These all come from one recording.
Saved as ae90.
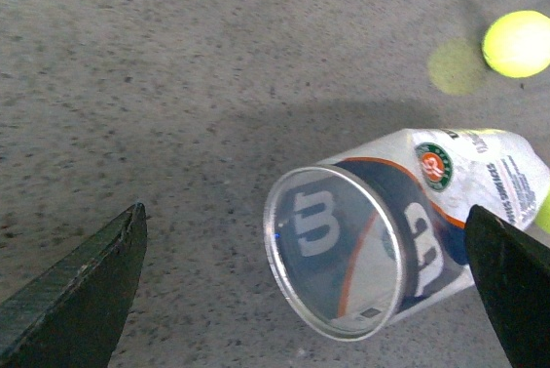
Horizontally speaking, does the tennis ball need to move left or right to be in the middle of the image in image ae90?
Left

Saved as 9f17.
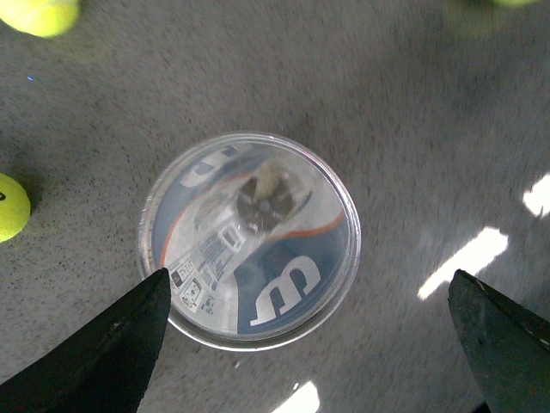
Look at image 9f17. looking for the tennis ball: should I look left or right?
Left

